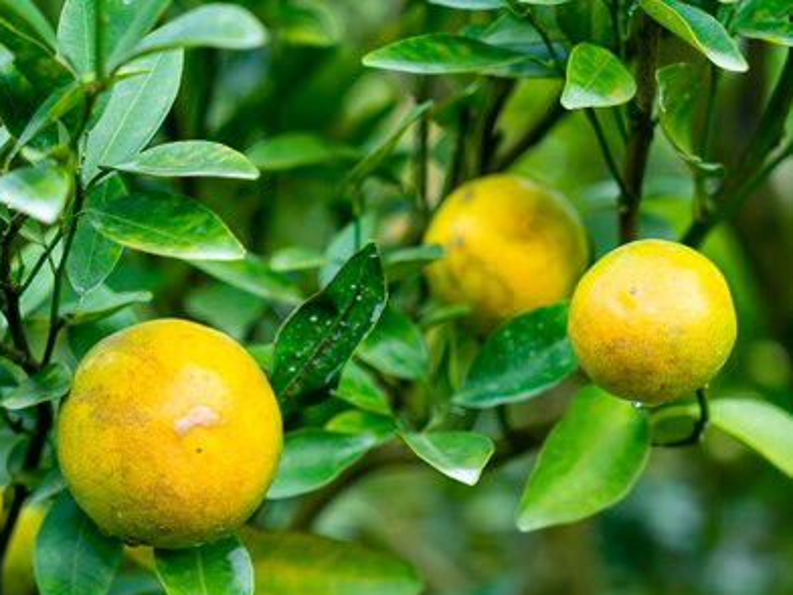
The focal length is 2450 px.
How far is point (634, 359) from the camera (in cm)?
62.4
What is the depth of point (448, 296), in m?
0.745
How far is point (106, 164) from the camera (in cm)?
62.5
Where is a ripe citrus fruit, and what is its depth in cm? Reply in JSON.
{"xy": [168, 434], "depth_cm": 61.5}
